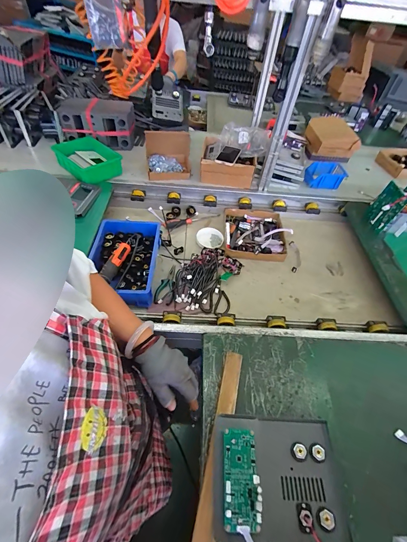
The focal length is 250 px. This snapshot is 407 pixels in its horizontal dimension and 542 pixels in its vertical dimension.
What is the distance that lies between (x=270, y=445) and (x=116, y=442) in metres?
0.366

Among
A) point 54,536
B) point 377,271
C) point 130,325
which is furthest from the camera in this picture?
point 377,271

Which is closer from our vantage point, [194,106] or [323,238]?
[323,238]

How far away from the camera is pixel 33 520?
0.603 ft

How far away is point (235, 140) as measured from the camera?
110.6cm

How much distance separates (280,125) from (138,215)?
0.617 meters

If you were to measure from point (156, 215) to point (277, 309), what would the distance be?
0.598 metres

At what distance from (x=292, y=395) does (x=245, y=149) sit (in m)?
0.894

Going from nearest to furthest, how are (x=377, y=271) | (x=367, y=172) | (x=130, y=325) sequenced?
(x=130, y=325) < (x=377, y=271) < (x=367, y=172)

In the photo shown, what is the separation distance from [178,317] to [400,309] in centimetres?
67.9

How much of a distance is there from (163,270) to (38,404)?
2.128 feet

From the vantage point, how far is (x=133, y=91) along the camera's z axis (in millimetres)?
1234

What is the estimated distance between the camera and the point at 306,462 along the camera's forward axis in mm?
480

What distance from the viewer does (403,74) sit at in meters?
1.916

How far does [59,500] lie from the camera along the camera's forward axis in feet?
0.630

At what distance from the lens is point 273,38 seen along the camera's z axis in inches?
36.72

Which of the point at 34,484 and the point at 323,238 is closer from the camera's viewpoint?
the point at 34,484

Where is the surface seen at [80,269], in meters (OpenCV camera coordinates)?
(-0.183, -0.002, 0.375)

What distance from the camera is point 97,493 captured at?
8.86 inches

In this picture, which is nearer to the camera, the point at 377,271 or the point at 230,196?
the point at 377,271

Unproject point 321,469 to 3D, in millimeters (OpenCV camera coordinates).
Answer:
(221, 372, 473)

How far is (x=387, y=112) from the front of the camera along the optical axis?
155.9 centimetres

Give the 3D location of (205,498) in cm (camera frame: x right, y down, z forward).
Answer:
(0.4, 39.4, 43.7)
